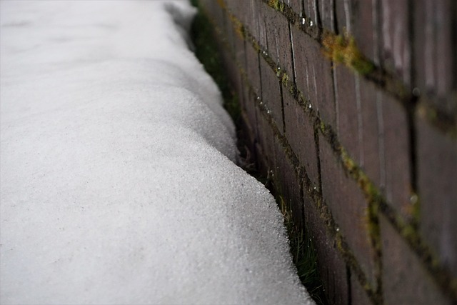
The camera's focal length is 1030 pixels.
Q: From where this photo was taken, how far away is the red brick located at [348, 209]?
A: 34.0 inches
